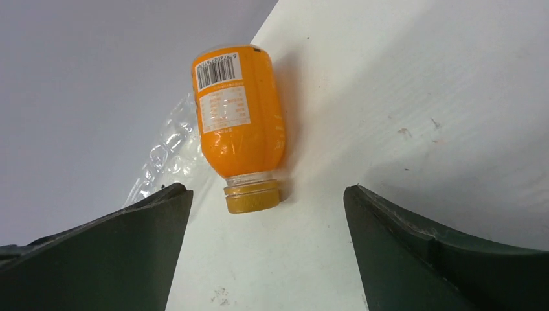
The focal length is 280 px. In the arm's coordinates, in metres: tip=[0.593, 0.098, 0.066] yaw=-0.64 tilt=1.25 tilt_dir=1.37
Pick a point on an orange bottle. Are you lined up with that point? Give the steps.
Orange bottle: pixel (241, 123)
Spot straight below the gripper: (331, 191)
Offset right in the picture ≈ -0.035 m
Offset up in the picture ≈ 0.045 m
Picture right, in the arm's axes = (cos(yaw), sin(yaw)) = (cos(-0.64), sin(-0.64)) = (0.802, -0.597)
Picture up, in the arm's axes = (-sin(yaw), cos(yaw)) = (0.597, 0.802)
Move = offset right * picture right + offset up * picture up = -0.035 * (0.802, -0.597) + 0.045 * (0.597, 0.802) = (-0.001, 0.057) m
Goal = tip + move = (0.593, 0.098) + (-0.001, 0.057) = (0.592, 0.155) m
Length of the move = sqrt((-0.001)^2 + 0.057^2) = 0.057 m
Lined up (within 0.02 m)? 0.057 >= 0.02, so no
